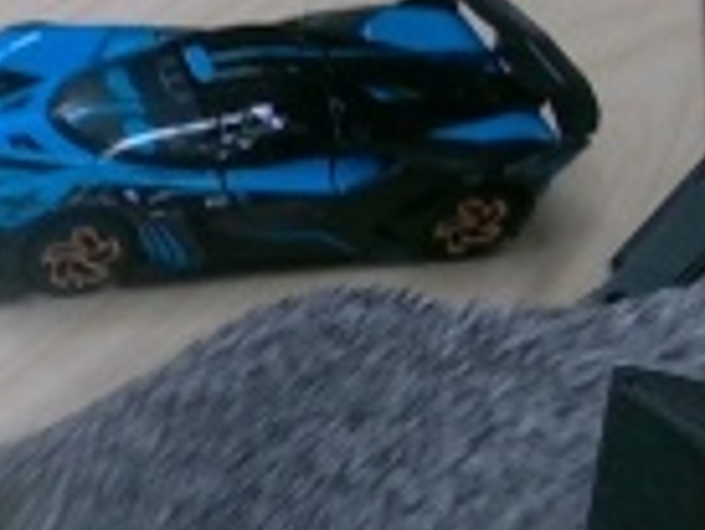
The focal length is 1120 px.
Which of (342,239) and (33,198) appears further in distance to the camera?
(342,239)

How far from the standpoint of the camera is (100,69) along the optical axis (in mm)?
251

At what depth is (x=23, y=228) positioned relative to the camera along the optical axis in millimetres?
215

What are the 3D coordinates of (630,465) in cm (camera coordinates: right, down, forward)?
(1.9, 1.5, 8.7)

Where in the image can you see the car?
(239, 136)

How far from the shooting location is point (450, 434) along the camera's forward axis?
16.5 centimetres

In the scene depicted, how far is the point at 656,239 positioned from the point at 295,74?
0.306ft

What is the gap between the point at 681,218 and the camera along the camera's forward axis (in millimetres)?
191

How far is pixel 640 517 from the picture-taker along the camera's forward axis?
0.084 metres

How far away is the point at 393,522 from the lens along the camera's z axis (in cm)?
15.6

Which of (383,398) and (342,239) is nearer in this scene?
(383,398)

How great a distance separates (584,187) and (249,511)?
0.170 m

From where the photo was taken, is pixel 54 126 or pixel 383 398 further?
pixel 54 126

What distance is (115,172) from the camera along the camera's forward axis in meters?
0.227

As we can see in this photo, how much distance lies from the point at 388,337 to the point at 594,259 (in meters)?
0.120

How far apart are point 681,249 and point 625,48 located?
0.186m

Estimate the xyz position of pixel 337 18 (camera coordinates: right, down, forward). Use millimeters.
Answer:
(-5, -59, 282)

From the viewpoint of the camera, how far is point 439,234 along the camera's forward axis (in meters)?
0.262
